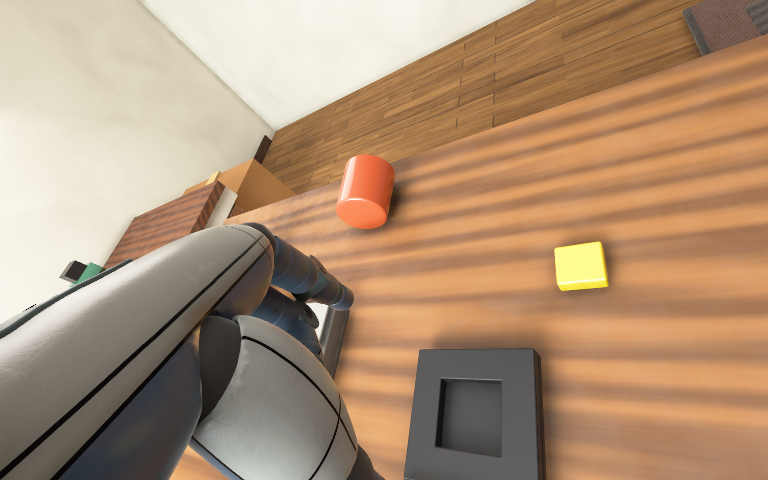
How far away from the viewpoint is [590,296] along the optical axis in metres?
0.415

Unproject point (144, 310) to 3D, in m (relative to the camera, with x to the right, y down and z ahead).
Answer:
(-0.043, 0.013, 0.067)

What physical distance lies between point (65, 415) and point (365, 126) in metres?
2.636

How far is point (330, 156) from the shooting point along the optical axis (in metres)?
2.612

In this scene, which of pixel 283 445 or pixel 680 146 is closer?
pixel 283 445

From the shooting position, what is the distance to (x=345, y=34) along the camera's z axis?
8.443 ft

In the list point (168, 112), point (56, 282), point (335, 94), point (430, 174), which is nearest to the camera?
point (430, 174)

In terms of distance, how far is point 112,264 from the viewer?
2.094 meters

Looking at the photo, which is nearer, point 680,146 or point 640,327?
point 640,327

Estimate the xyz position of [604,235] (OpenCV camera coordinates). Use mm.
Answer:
(262, -5, 442)

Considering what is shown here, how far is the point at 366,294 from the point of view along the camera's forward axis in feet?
2.002

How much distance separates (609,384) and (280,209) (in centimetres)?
77.5

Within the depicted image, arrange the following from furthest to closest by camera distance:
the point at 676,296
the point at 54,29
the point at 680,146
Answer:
the point at 54,29
the point at 680,146
the point at 676,296

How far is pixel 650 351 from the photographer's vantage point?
1.176 ft

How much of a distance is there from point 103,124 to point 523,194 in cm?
270.2

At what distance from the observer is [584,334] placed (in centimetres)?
39.8

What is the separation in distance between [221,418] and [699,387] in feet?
1.344

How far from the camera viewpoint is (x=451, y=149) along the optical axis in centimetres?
68.3

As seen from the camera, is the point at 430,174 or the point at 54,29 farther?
the point at 54,29

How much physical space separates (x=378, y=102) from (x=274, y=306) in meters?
2.680

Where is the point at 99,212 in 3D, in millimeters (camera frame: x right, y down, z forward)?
(-1688, -163, 2207)

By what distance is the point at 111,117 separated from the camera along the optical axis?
2.348 meters

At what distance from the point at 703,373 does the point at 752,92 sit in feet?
1.119
